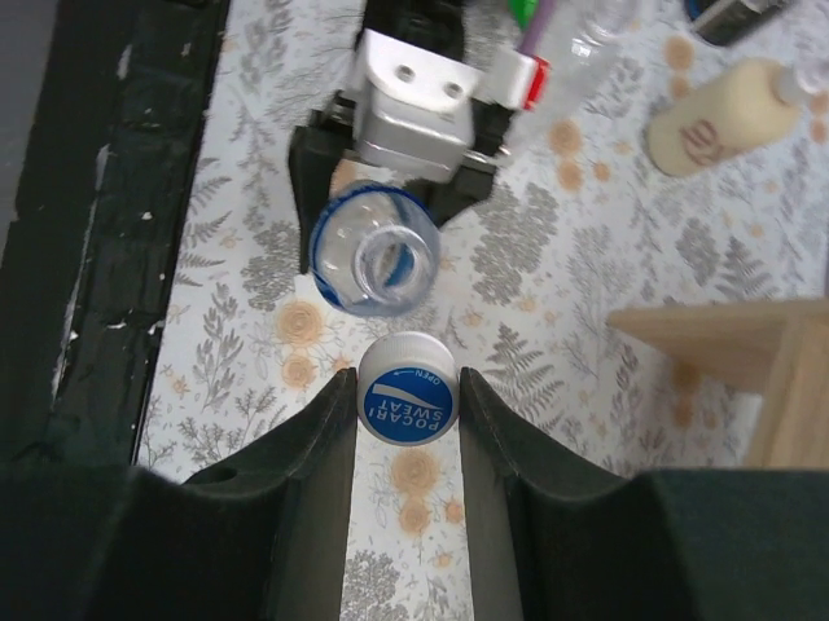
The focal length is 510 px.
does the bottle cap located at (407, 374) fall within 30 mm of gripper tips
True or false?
True
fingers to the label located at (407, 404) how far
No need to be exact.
Around 1 cm
